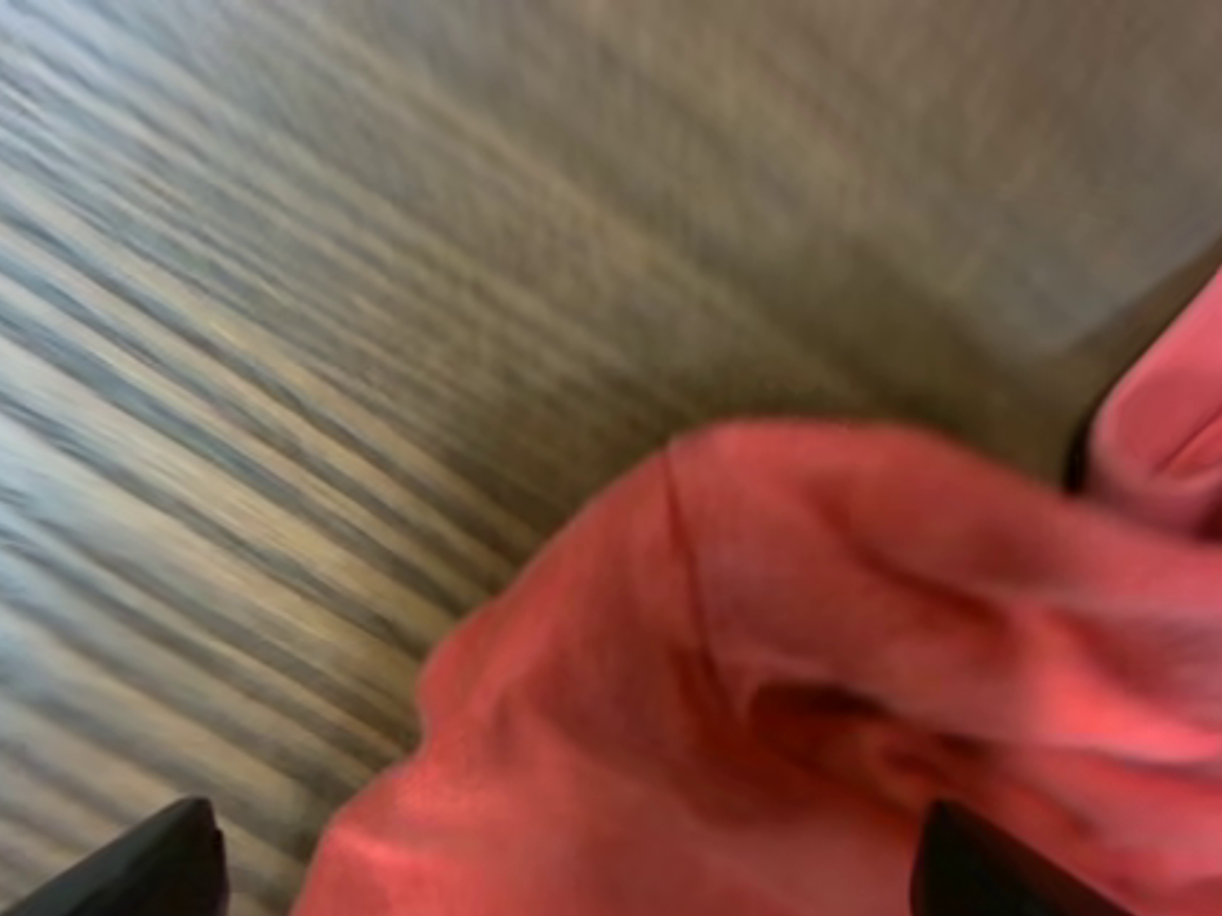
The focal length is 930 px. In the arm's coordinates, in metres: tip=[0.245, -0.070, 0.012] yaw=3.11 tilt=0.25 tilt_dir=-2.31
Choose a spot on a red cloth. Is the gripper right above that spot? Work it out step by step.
Red cloth: at (834, 631)
Spot straight below the gripper: (534, 715)
Gap right in the image ≈ 0.038 m
Gap up in the image ≈ 0.013 m
Image right, in the arm's axes = (cos(yaw), sin(yaw)) = (cos(3.11), sin(3.11)) = (-1.000, 0.032)
Image up, in the arm's axes = (-sin(yaw), cos(yaw)) = (-0.032, -1.000)
Move = gap right × image right + gap up × image up = 0.038 × (-1.000, 0.032) + 0.013 × (-0.032, -1.000) = (-0.038, -0.012) m
Target = tip + move = (0.245, -0.070) + (-0.038, -0.012) = (0.207, -0.082) m
Length of the move = √((-0.038)² + (-0.012)²) = 0.040 m
Lined up (within 0.02 m)? 0.040 ≥ 0.02, so no
